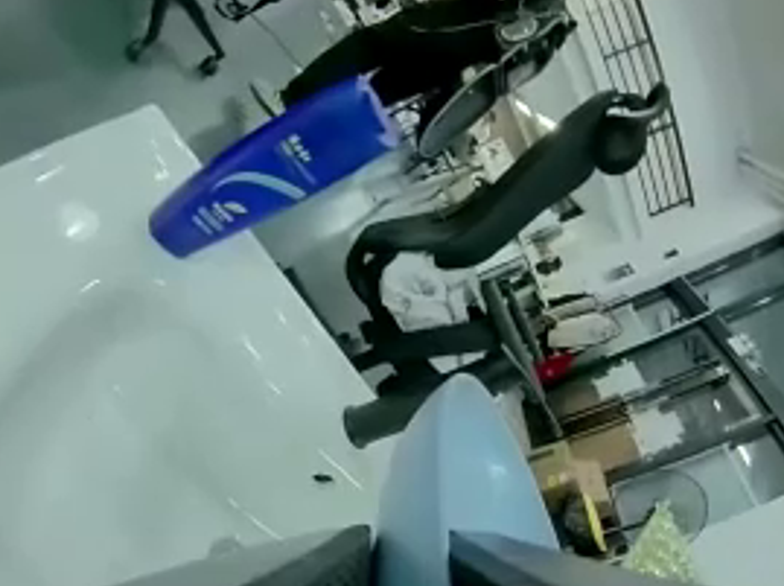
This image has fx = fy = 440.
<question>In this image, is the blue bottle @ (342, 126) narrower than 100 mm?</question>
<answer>yes</answer>
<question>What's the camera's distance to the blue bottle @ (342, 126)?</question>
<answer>9.5 in</answer>
